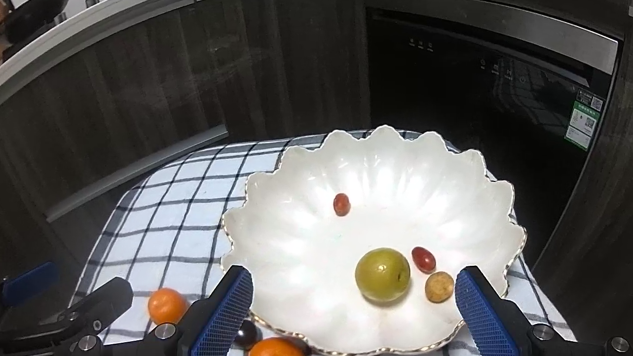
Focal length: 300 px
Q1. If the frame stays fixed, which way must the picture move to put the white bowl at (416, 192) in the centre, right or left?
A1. left

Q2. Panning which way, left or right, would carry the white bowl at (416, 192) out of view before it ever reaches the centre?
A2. left

